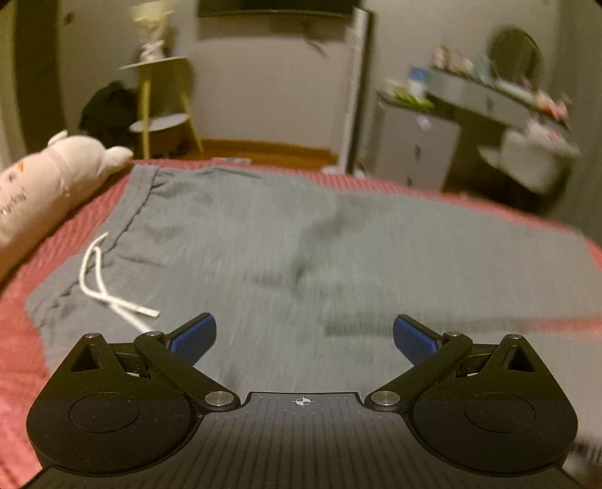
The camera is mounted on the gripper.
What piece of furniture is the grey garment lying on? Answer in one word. Bed
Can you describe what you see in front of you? A grey garment with a white drawstring is spread out on a reddish bed, with a pale pink plush to the left and furniture in the blurry background.
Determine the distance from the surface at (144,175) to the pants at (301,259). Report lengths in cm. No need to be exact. 30 centimeters
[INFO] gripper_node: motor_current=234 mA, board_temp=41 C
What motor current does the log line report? 234 mA
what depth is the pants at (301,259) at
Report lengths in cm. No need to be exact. 27 centimeters
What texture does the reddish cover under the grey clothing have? Ridged, with raised lines
